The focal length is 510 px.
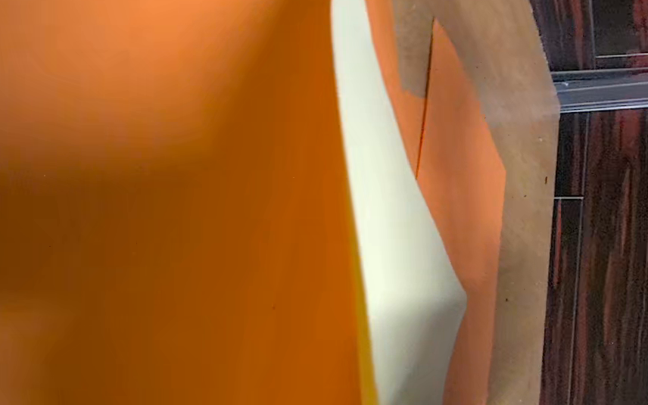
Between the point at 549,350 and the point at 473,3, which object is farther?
the point at 549,350

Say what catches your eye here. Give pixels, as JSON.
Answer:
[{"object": "cream sheet", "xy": [381, 248]}]

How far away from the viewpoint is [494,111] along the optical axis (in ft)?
1.089

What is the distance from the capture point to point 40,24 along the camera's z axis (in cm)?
6.5

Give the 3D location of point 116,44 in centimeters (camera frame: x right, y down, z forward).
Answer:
(-3.0, -2.1, 7.4)

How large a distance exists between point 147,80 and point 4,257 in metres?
0.033

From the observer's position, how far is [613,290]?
704 mm

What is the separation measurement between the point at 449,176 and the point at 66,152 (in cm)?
20.4

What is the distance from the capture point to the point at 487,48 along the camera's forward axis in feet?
1.018

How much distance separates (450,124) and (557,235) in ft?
1.861

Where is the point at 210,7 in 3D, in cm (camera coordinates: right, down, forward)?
(-2.0, -3.1, 9.1)

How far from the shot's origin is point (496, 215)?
35.2cm

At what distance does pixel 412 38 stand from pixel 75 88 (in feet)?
0.504

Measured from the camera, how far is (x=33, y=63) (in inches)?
2.54

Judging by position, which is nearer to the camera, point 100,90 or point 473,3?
point 100,90

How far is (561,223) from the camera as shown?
741 millimetres

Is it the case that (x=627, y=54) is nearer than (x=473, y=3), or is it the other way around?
(x=473, y=3)

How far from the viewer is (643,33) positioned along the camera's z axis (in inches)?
23.44
